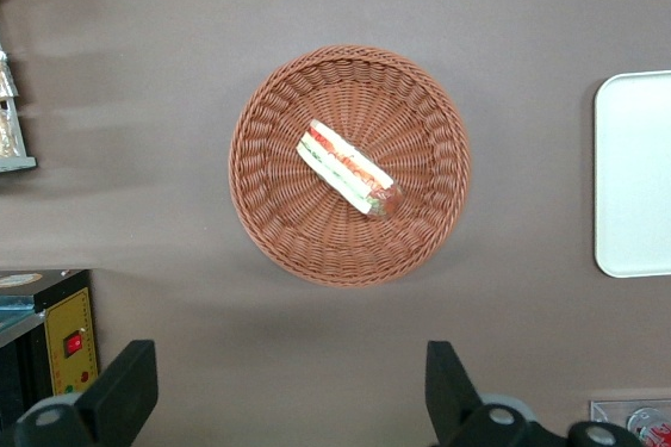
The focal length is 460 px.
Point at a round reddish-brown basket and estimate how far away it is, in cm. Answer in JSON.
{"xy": [267, 208], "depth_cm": 60.4}
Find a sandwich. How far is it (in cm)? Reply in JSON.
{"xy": [347, 168], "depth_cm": 52.0}
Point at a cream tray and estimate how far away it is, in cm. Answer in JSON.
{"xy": [654, 172], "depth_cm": 59.9}
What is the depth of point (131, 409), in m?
0.130
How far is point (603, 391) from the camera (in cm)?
64.0
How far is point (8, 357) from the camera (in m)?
0.515
